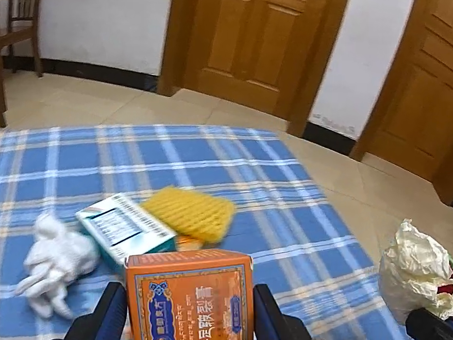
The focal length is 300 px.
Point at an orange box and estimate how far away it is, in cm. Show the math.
Location: (193, 310)
Opposite edges: (129, 317), (253, 305)
Size in the image = √((253 - 129)² + (317 - 305)²) = 125 px
True size ≈ 4.7 cm
Distance = focal length · true size / size in the image = 300 · 4.7 / 125 = 11.3 cm
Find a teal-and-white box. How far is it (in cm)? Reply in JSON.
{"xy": [127, 232], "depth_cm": 23.2}
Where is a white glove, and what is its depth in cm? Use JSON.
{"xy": [59, 271], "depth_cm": 19.7}
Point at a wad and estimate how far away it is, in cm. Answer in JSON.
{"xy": [414, 276], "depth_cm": 13.4}
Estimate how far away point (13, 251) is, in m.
0.235
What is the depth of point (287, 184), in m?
0.379
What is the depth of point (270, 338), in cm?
8.9
